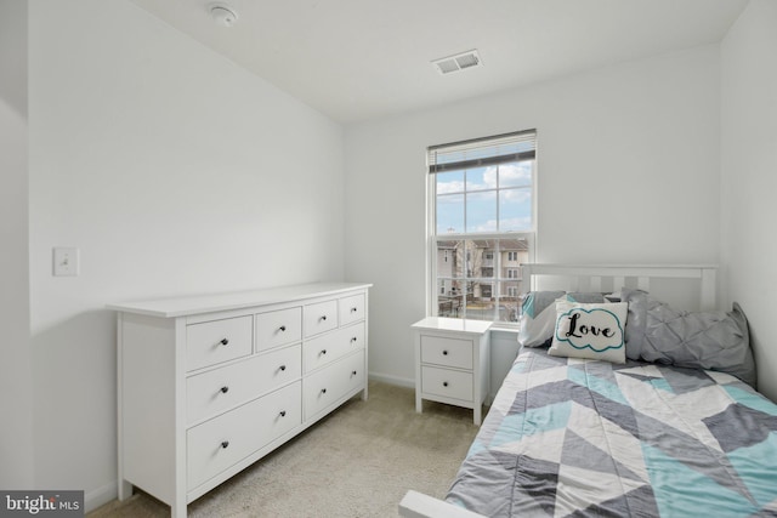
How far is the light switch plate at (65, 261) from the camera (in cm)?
149.8
